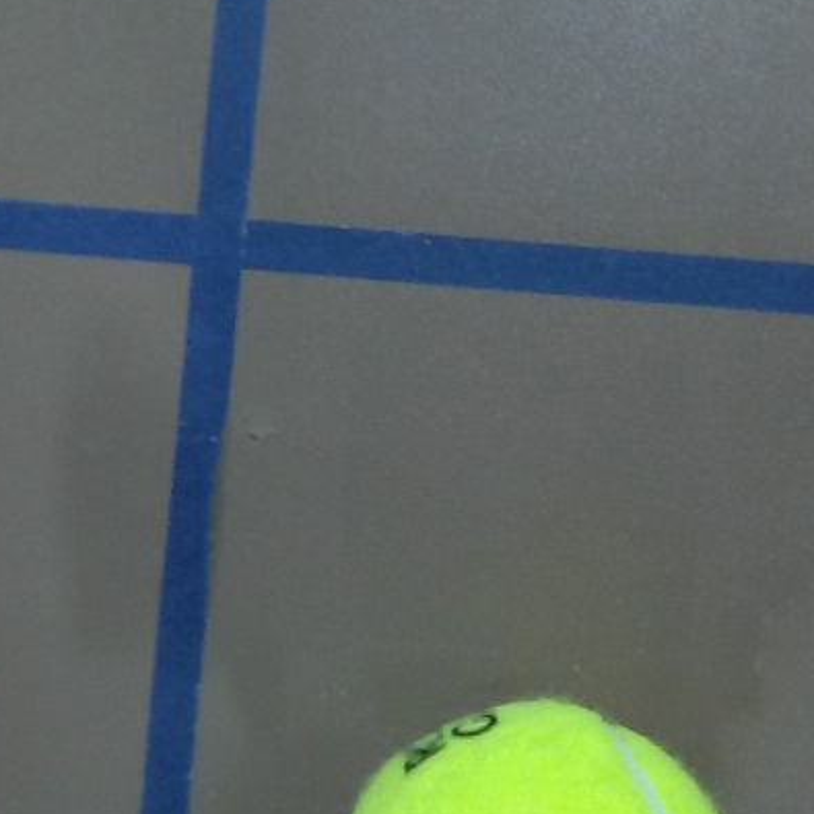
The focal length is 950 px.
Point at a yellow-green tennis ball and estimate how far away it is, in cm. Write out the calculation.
Pixel: (530, 794)
Endpoints: (363, 795), (705, 795)
Size in pixels = 705 - 363 = 342 px
Physical size ≈ 5.6 cm
Distance from the camera = focal length * physical size / size in pixels = 950 * 5.6 / 342 = 15.6 cm
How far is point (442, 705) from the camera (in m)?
0.194
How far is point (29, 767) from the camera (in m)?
0.196
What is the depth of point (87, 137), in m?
0.193
